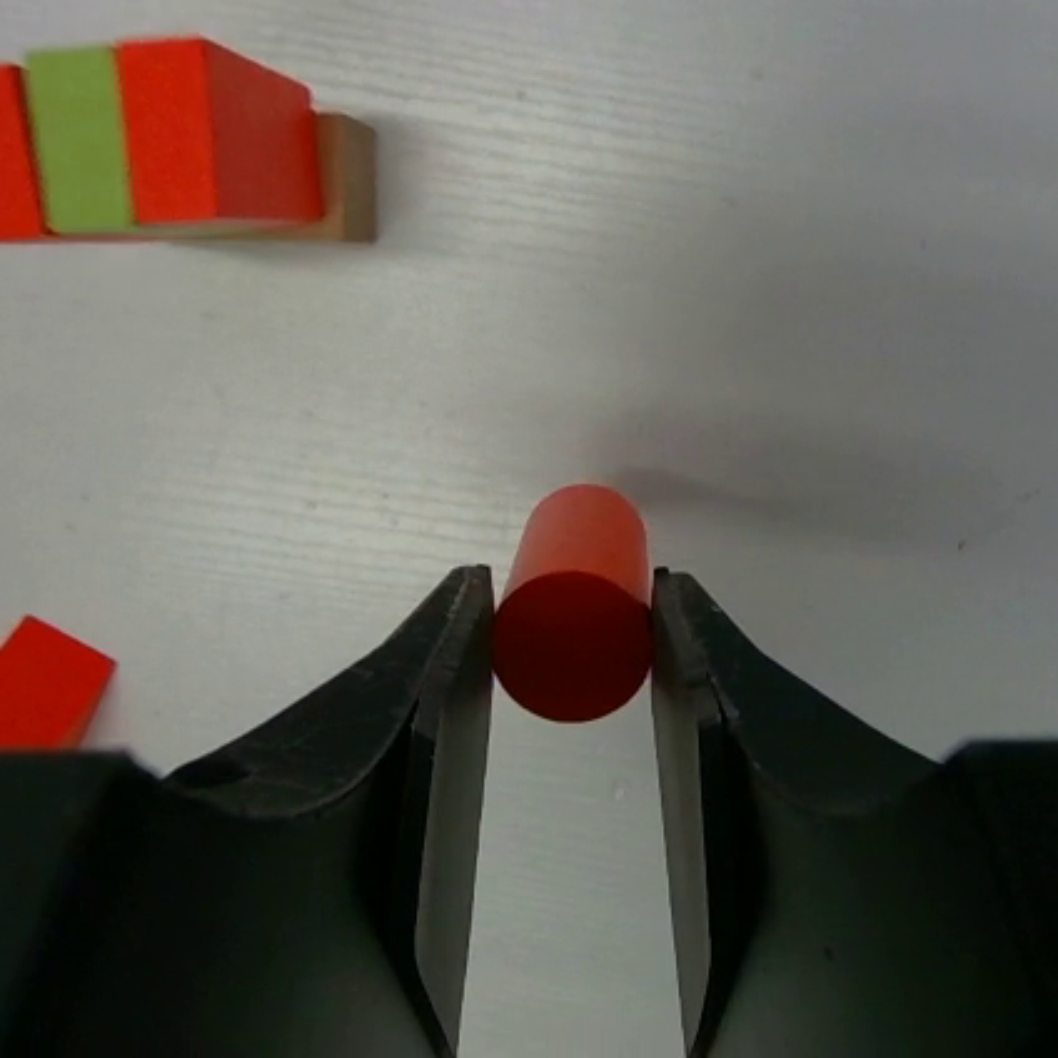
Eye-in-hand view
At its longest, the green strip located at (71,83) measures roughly 2.5cm.
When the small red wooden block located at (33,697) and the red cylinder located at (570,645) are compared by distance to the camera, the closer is the red cylinder.
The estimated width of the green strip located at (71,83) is 1.3cm.
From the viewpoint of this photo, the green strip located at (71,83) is 13.6cm away.
